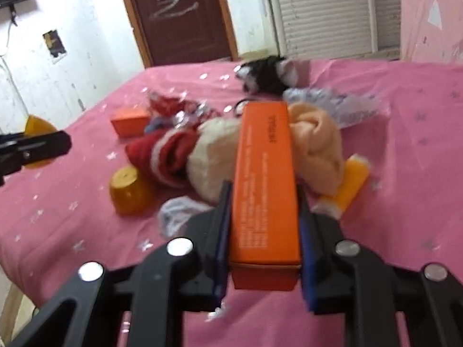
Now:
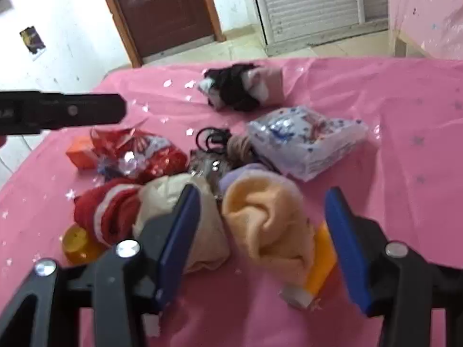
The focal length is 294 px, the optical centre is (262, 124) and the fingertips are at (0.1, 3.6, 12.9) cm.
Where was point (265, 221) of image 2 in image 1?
[314, 128]
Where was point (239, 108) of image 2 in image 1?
[271, 91]
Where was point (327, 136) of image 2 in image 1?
[351, 98]
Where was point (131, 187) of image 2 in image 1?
[187, 130]
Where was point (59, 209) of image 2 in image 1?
[100, 167]
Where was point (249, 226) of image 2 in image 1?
[300, 133]
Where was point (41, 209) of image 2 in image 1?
[80, 168]
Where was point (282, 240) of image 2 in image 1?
[324, 148]
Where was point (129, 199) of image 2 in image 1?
[187, 135]
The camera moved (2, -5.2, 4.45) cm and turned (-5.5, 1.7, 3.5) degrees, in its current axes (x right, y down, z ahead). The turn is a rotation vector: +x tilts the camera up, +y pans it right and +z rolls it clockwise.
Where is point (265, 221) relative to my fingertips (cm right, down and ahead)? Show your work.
Same point in image 1: (314, 128)
Lens distortion: small
Without the rotation = (314, 128) rotated by (5.5, -1.7, -3.5) degrees = (305, 97)
Disparity in y = 97 - 221 = -124 px
Pixels from centre = 97 - 124 = -27 px
Depth = (focal length * move down - pixels from centre * move ahead) / disparity = (294 * (-5.2) - (-27) * 4.45) / (-124) = (-1528.8 - (-120.15)) / (-124) = -1408.65 / (-124) = 11.4 cm
Right of the camera = (x - centre x) * depth / focal length = (265 - 262) * 11.4 / 294 = 0.1 cm
Down from the camera = (y - centre y) * depth / focal length = (221 - 124) * 11.4 / 294 = 3.8 cm
From the fingertips = (right, down, depth) - fingertips = (0.1, 3.8, 11.4) - (0.1, 3.6, 12.9) = (0.0, 0.2, -1.5) cm
Is that point where the fingertips would close? yes
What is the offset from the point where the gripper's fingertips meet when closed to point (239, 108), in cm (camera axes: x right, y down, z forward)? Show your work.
Same point in image 1: (271, 91)
Lens distortion: small
Without the rotation = (271, 91) rotated by (5.5, -1.7, -3.5) degrees = (259, 62)
Disparity in y = 62 - 108 = -46 px
Pixels from centre = 62 - 124 = -62 px
Depth = (focal length * move down - pixels from centre * move ahead) / disparity = (294 * (-5.2) - (-62) * 4.45) / (-46) = (-1528.8 - (-275.9)) / (-46) = -1252.9 / (-46) = 27.2 cm
Right of the camera = (x - centre x) * depth / focal length = (239 - 262) * 27.2 / 294 = -2.1 cm
Down from the camera = (y - centre y) * depth / focal length = (108 - 124) * 27.2 / 294 = -1.5 cm
From the fingertips = (right, down, depth) - fingertips = (-2.1, -1.5, 27.2) - (0.1, 3.6, 12.9) = (-2.2, -5.1, 14.3) cm
Is that point where the fingertips would close? no
